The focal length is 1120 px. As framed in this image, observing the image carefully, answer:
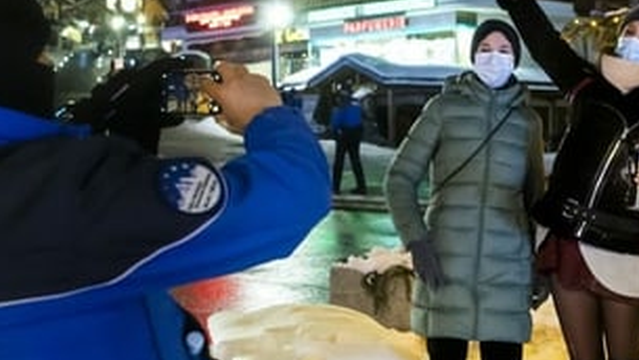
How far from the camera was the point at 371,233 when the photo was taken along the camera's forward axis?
16.5m

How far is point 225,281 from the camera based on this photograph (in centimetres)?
1258

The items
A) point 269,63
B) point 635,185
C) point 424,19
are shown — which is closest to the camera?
point 635,185

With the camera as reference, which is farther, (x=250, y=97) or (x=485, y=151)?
(x=485, y=151)

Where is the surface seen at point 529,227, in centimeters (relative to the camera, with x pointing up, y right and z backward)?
(-20, 91, -479)

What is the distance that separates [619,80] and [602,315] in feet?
3.30

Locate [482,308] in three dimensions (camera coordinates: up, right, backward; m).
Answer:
(-0.54, 0.68, -4.61)

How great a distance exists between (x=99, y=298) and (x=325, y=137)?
1170 inches

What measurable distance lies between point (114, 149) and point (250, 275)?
1094 cm

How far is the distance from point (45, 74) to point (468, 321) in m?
2.77

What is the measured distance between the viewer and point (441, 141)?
15.6 ft

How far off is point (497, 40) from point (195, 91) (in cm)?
257

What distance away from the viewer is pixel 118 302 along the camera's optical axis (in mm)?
2058

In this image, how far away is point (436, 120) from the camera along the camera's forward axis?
4.75 metres

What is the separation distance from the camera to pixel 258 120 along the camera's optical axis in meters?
2.16

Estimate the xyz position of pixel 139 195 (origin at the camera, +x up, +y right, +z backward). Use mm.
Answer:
(-28, -307, -1957)

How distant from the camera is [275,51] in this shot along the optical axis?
42372mm

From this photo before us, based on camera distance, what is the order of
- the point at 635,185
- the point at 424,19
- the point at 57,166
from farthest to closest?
the point at 424,19, the point at 635,185, the point at 57,166

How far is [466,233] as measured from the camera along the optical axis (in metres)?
4.68

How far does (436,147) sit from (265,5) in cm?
4622

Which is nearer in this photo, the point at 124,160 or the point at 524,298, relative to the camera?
the point at 124,160

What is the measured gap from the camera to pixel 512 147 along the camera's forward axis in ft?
15.5
